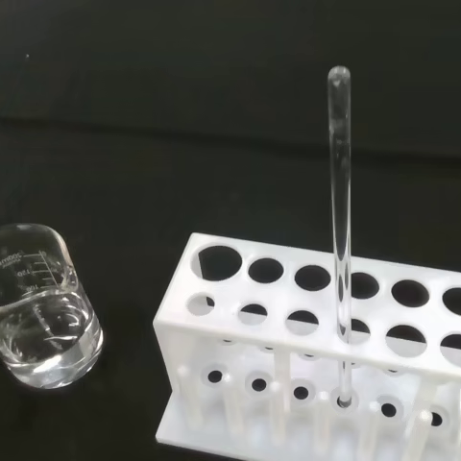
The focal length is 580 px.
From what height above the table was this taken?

35.9 centimeters.

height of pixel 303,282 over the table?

7.9 centimeters.

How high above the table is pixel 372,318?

8.8 centimeters.

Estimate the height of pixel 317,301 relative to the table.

8.8 centimeters.

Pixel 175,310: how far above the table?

8.8 centimeters.

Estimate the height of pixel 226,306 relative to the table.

8.8 centimeters.

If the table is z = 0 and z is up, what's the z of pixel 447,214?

0.0 centimeters.

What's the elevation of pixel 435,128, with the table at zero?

0.0 centimeters.

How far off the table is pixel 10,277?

6.0 centimeters.

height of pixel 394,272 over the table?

8.9 centimeters.

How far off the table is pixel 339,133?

22.2 centimeters.

